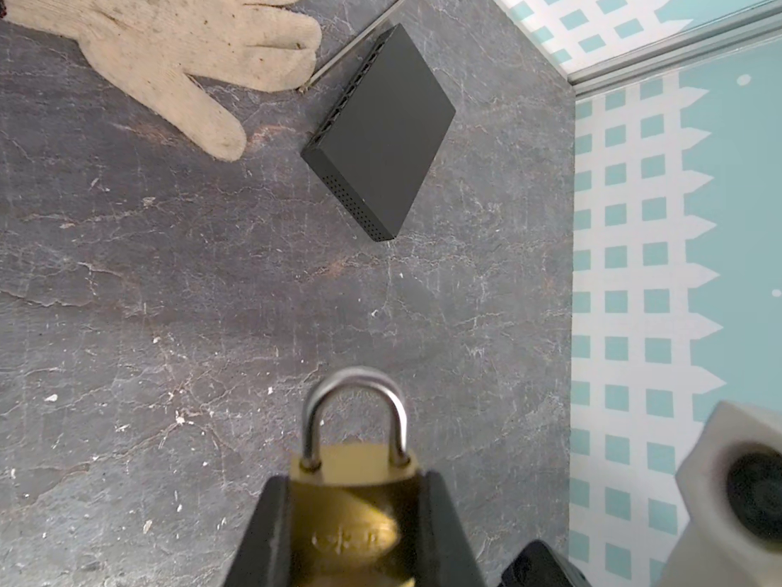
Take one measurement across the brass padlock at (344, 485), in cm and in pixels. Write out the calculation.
True span: about 2.3 cm
Endpoints: (291, 486), (419, 484)
Apparent span = sqrt((419 - 291)^2 + (486 - 484)^2) = 128 px
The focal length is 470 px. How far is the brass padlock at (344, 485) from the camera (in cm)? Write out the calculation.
Depth = focal length * true span / apparent span = 470 * 2.3 / 128 = 8.4 cm
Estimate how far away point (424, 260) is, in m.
0.46
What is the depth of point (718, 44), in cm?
64.0
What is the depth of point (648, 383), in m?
0.61
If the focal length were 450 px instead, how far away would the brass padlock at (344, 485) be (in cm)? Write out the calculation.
Depth = focal length * true span / apparent span = 450 * 2.3 / 128 = 8.1 cm
